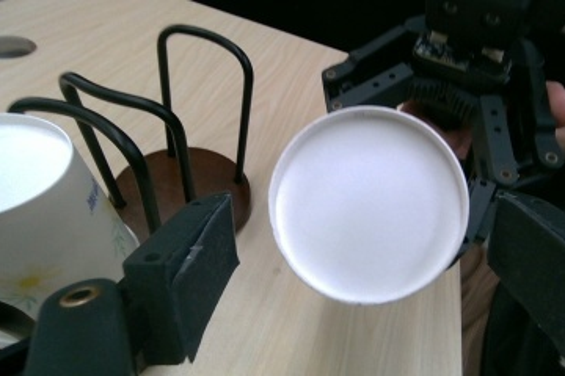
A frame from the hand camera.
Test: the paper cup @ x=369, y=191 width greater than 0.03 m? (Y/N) Y.
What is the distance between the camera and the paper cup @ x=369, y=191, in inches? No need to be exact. 4 in.
